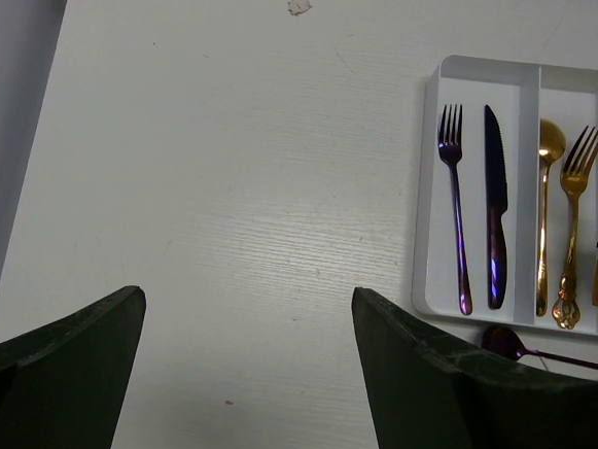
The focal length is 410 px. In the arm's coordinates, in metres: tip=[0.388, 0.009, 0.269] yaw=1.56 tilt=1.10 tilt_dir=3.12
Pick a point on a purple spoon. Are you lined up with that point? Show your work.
Purple spoon: at (500, 340)
Where the gripper would land if lowered vertically: (252, 324)
Gap right in the image ≈ 0.236 m
Gap up in the image ≈ -0.015 m
Image right, in the arm's axes = (cos(yaw), sin(yaw)) = (cos(1.56), sin(1.56)) = (0.011, 1.000)
Image up, in the arm's axes = (-sin(yaw), cos(yaw)) = (-1.000, 0.011)
Move = gap right * image right + gap up * image up = 0.236 * (0.011, 1.000) + (-0.015) * (-1.000, 0.011) = (0.018, 0.236) m
Target = tip + move = (0.388, 0.009) + (0.018, 0.236) = (0.406, 0.245) m
Length of the move = sqrt(0.018^2 + 0.236^2) = 0.237 m
Lined up (within 0.02 m)? 0.237 >= 0.02, so no
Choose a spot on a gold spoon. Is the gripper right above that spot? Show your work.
Gold spoon: at (553, 139)
Where the gripper would land if lowered vertically: (252, 324)
Gap right in the image ≈ 0.308 m
Gap up in the image ≈ 0.186 m
Image right, in the arm's axes = (cos(yaw), sin(yaw)) = (cos(1.56), sin(1.56)) = (0.011, 1.000)
Image up, in the arm's axes = (-sin(yaw), cos(yaw)) = (-1.000, 0.011)
Move = gap right * image right + gap up * image up = 0.308 * (0.011, 1.000) + 0.186 * (-1.000, 0.011) = (-0.183, 0.310) m
Target = tip + move = (0.388, 0.009) + (-0.183, 0.310) = (0.205, 0.319) m
Length of the move = sqrt((-0.183)^2 + 0.310^2) = 0.360 m
Lined up (within 0.02 m)? 0.360 >= 0.02, so no
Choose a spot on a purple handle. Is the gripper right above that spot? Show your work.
Purple handle: at (464, 280)
Where the gripper would land if lowered vertically: (252, 324)
Gap right in the image ≈ 0.211 m
Gap up in the image ≈ 0.042 m
Image right, in the arm's axes = (cos(yaw), sin(yaw)) = (cos(1.56), sin(1.56)) = (0.011, 1.000)
Image up, in the arm's axes = (-sin(yaw), cos(yaw)) = (-1.000, 0.011)
Move = gap right * image right + gap up * image up = 0.211 * (0.011, 1.000) + 0.042 * (-1.000, 0.011) = (-0.040, 0.211) m
Target = tip + move = (0.388, 0.009) + (-0.040, 0.211) = (0.348, 0.220) m
Length of the move = sqrt((-0.040)^2 + 0.211^2) = 0.215 m
Lined up (within 0.02 m)? 0.215 >= 0.02, so no
